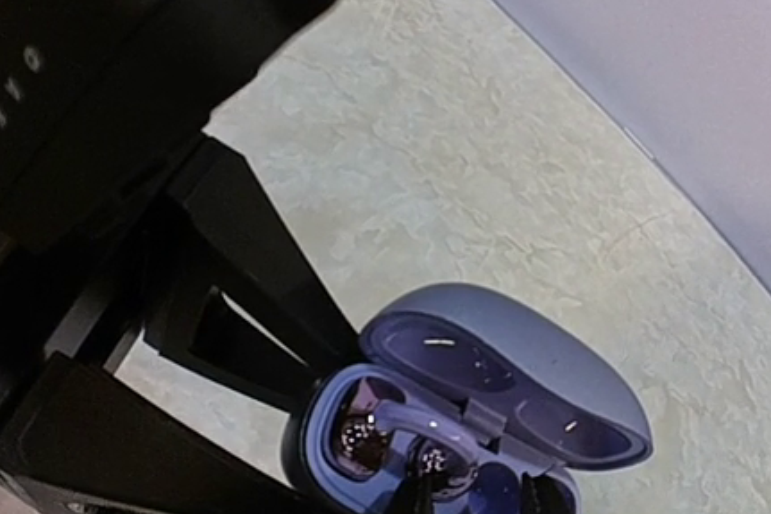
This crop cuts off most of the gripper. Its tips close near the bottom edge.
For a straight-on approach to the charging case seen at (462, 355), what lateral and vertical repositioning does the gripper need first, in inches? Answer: Lining up the fingers on the charging case means moving them 0.1 inches left and 0.7 inches up.
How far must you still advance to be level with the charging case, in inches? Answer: Ignoring sideways offset, the charging case is ahead of the fingertips along the tool axis by 0.8 inches.
